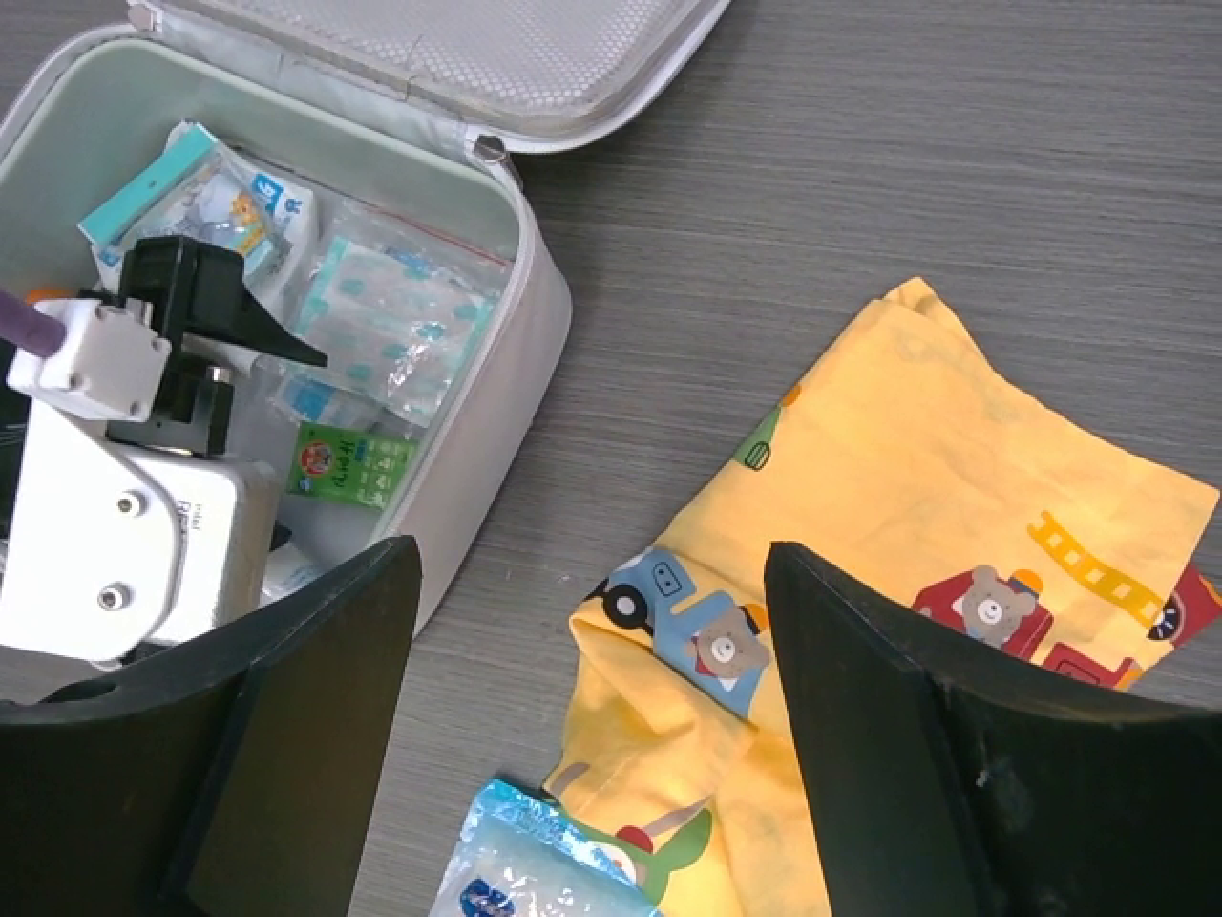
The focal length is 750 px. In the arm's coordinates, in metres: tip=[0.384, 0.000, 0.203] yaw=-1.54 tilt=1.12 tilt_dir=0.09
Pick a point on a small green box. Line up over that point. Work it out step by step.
Small green box: pixel (346, 467)
Going straight down, the gripper lands at: (646, 607)
Gap right in the picture ≈ -0.131 m
Gap up in the picture ≈ 0.062 m
Picture right, in the arm's axes = (cos(yaw), sin(yaw)) = (cos(-1.54), sin(-1.54)) = (0.031, -1.000)
Picture up, in the arm's axes = (-sin(yaw), cos(yaw)) = (1.000, 0.031)
Move = gap right × picture right + gap up × picture up = -0.131 × (0.031, -1.000) + 0.062 × (1.000, 0.031) = (0.058, 0.133) m
Goal = tip + move = (0.384, 0.000) + (0.058, 0.133) = (0.442, 0.133) m
Length of the move = √(0.058² + 0.133²) = 0.145 m
Lined up before the move (within 0.02 m)? 0.145 ≥ 0.02, so no
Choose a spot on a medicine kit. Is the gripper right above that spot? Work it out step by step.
Medicine kit: pixel (167, 190)
Going straight down, the gripper lands at: (646, 607)
Gap right in the picture ≈ -0.235 m
Gap up in the picture ≈ 0.205 m
Picture right, in the arm's axes = (cos(yaw), sin(yaw)) = (cos(-1.54), sin(-1.54)) = (0.031, -1.000)
Picture up, in the arm's axes = (-sin(yaw), cos(yaw)) = (1.000, 0.031)
Move = gap right × picture right + gap up × picture up = -0.235 × (0.031, -1.000) + 0.205 × (1.000, 0.031) = (0.198, 0.241) m
Goal = tip + move = (0.384, 0.000) + (0.198, 0.241) = (0.582, 0.241) m
Length of the move = √(0.198² + 0.241²) = 0.312 m
Lined up (within 0.02 m)? 0.312 ≥ 0.02, so no
